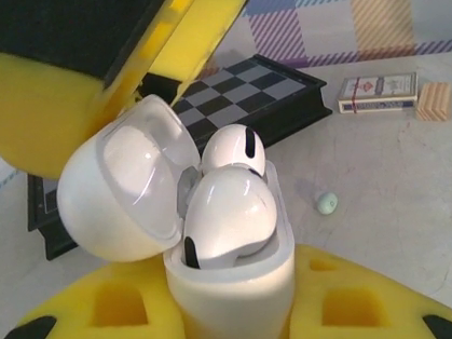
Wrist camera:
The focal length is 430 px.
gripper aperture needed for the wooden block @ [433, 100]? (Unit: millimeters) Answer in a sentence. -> The span of the wooden block @ [433, 100] from edge to edge is 33 mm.
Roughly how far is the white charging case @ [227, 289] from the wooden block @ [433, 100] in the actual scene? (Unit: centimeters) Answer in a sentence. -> The 3D distance between the white charging case @ [227, 289] and the wooden block @ [433, 100] comes to 46.1 cm.
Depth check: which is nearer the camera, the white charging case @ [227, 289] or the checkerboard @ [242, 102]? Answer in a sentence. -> The nearer to the camera, of the white charging case @ [227, 289] and the checkerboard @ [242, 102], is the white charging case.
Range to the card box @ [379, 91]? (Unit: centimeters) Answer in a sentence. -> Along the camera's viewing axis, the card box @ [379, 91] is 50.1 cm out.
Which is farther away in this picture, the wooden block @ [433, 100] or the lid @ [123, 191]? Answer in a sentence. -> In this photo, of the wooden block @ [433, 100] and the lid @ [123, 191], the more distant one is the wooden block.
